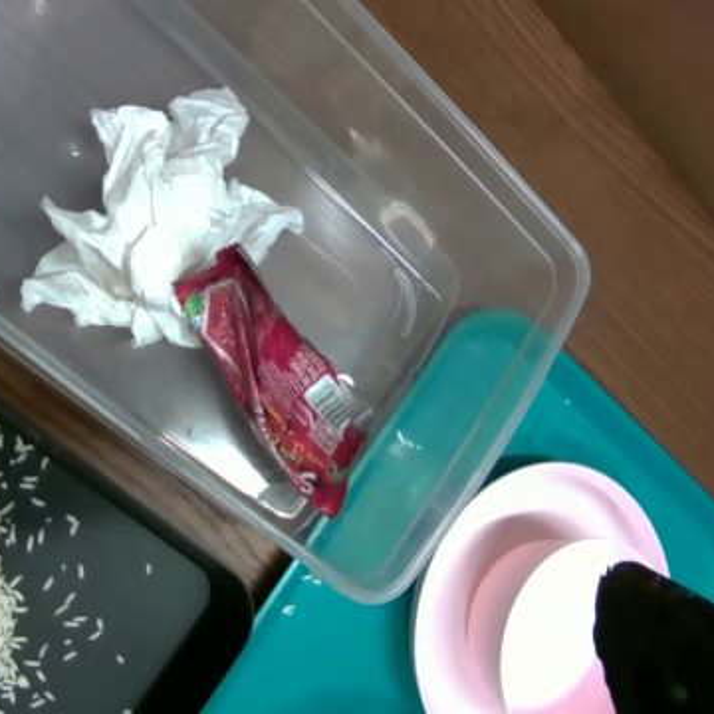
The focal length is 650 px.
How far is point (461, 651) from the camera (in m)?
0.357
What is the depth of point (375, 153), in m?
0.333
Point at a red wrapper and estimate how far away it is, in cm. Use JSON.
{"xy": [282, 377], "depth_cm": 31.0}
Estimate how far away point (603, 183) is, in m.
0.440
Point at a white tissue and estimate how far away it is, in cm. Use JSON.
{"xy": [177, 215], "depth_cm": 27.6}
